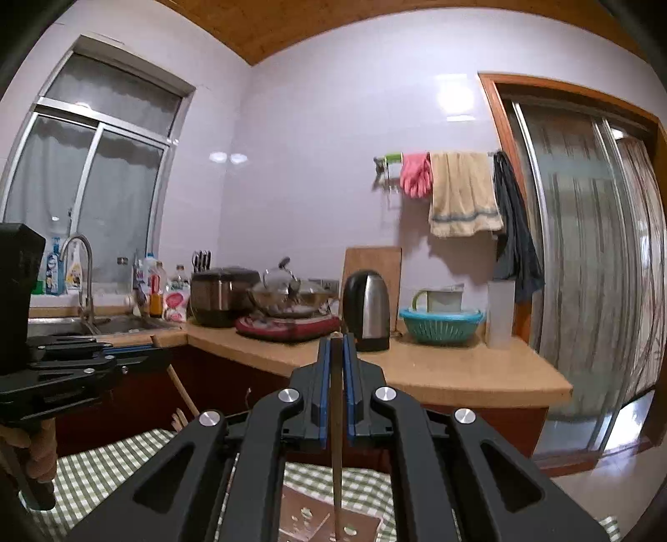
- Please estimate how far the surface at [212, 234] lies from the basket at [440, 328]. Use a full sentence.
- From the surface at [212, 234] to the basket at [440, 328] it is 1476 mm.
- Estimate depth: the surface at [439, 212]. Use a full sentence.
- In this image, the depth of the surface at [439, 212] is roughly 927 mm.
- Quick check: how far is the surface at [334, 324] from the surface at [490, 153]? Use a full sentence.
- A straight line from the surface at [334, 324] to the surface at [490, 153] would be 954 mm long.
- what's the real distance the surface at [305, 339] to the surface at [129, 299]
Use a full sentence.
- The straight-line distance between the surface at [305, 339] and the surface at [129, 299] is 928 mm.
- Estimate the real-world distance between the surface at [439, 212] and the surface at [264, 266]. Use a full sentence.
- The distance from the surface at [439, 212] to the surface at [264, 266] is 937 mm.
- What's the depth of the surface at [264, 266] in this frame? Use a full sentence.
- The surface at [264, 266] is at a depth of 1378 mm.
